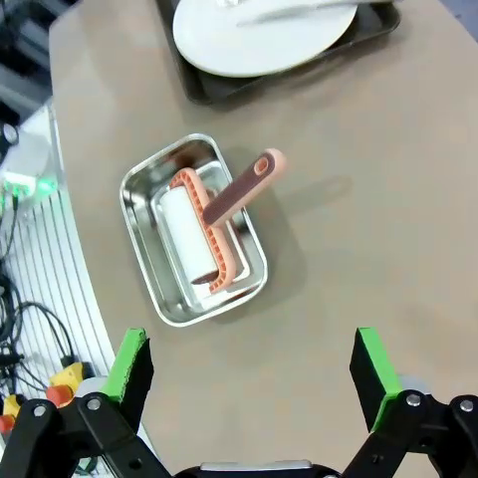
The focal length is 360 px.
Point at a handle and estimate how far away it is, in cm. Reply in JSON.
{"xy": [260, 174], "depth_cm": 29.6}
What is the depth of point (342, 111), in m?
0.39
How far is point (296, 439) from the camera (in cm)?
36.0
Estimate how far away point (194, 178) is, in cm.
36.8
